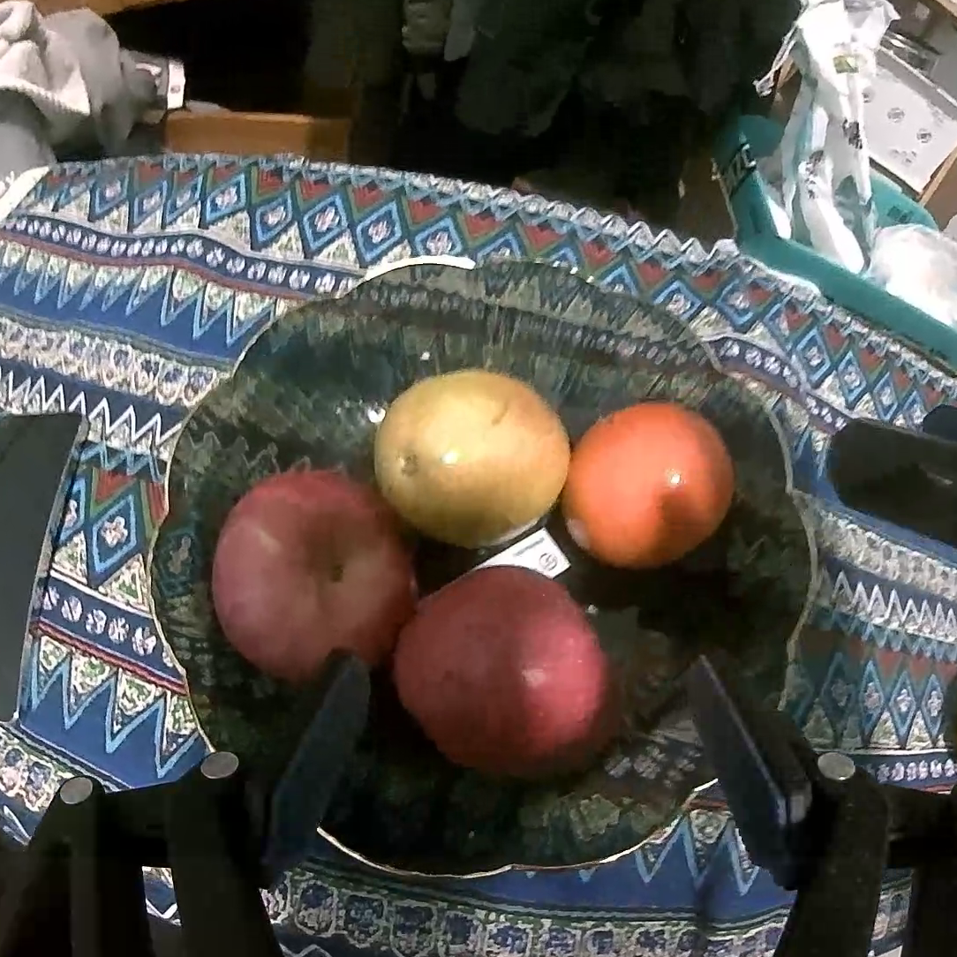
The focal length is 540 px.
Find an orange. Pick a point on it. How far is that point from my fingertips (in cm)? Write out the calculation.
Where the fingertips would meet: pixel (524, 654), depth ≈ 13.1 cm
Orange: pixel (649, 484), depth ≈ 17.9 cm
Ahead = object depth − fingertip depth = 17.9 − 13.1 = 4.8 cm
Right of the fingertips ≈ 4.2 cm
Down from the fingertips ≈ -4.5 cm
Distance = √(ahead² + right² + down²) = √(4.8² + 4.2² + (-4.5)²) = 7.8 cm
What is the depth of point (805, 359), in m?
0.295
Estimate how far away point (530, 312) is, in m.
0.229
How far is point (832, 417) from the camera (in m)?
0.289
